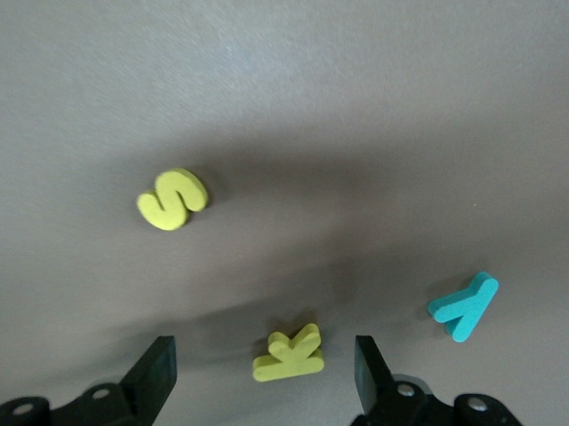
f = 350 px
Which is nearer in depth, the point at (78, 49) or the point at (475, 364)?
the point at (78, 49)
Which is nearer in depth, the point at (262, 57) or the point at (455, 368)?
the point at (262, 57)
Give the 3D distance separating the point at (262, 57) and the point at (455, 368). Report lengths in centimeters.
17 cm
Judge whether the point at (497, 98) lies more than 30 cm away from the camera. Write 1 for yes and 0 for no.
0
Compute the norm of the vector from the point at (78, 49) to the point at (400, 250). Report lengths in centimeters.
15 cm
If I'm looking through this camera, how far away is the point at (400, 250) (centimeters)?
15 cm
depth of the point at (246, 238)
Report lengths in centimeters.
15 cm
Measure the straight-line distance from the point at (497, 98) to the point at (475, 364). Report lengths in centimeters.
13 cm
